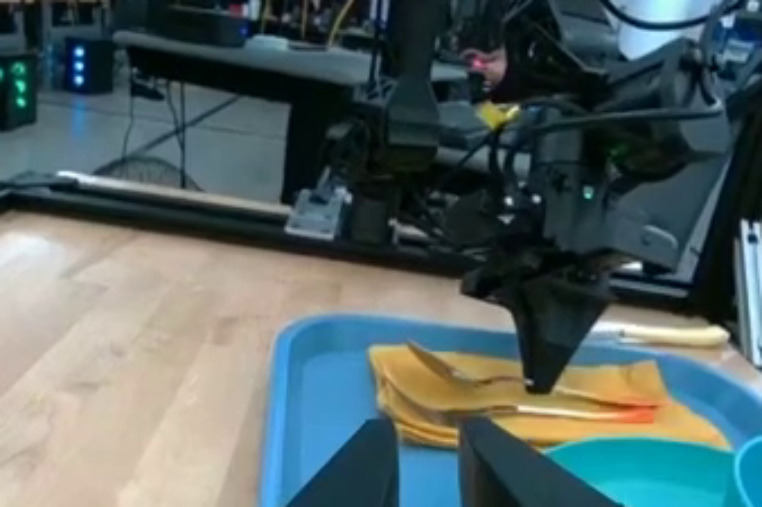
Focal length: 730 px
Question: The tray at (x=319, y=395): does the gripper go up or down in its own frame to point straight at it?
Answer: down

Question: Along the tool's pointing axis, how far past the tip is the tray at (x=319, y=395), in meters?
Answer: 0.338 m

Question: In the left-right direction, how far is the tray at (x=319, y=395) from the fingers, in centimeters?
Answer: left 3.4 cm

